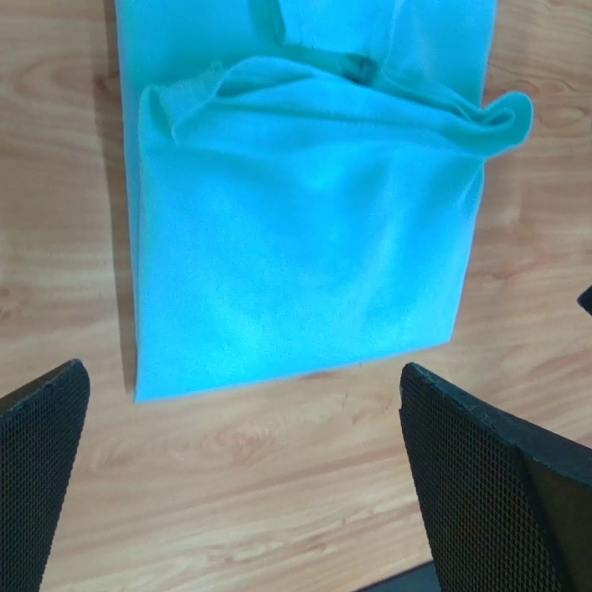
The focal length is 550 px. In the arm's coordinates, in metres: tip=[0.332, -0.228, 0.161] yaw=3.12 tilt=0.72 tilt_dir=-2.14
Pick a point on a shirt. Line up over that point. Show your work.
Shirt: pixel (306, 214)
Going straight down, the gripper lands at: (130, 276)
Gap right in the picture ≈ 0.094 m
Gap up in the picture ≈ 0.028 m
Picture right, in the arm's axes = (cos(yaw), sin(yaw)) = (cos(3.12), sin(3.12)) = (-1.000, 0.022)
Picture up, in the arm's axes = (-sin(yaw), cos(yaw)) = (-0.022, -1.000)
Move = gap right * picture right + gap up * picture up = 0.094 * (-1.000, 0.022) + 0.028 * (-0.022, -1.000) = (-0.095, -0.026) m
Goal = tip + move = (0.332, -0.228) + (-0.095, -0.026) = (0.237, -0.254) m
Length of the move = sqrt((-0.095)^2 + (-0.026)^2) = 0.098 m
Lined up before moving (within 0.02 m)? 0.098 >= 0.02, so no
